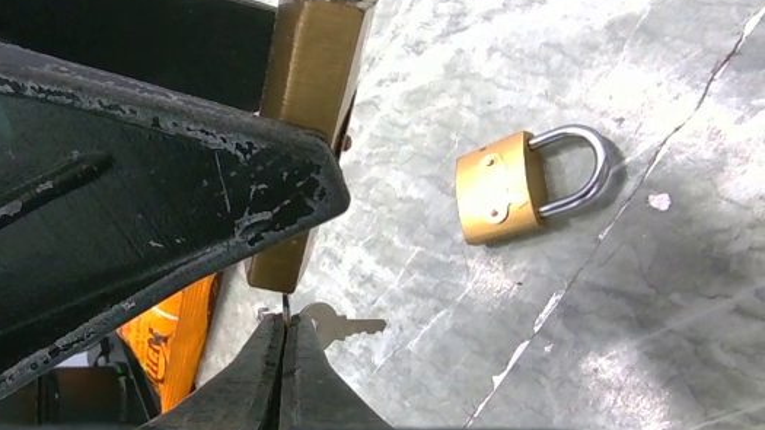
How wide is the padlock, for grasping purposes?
3.3 centimeters

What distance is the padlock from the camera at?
21.1 centimeters

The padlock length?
5.5 centimeters

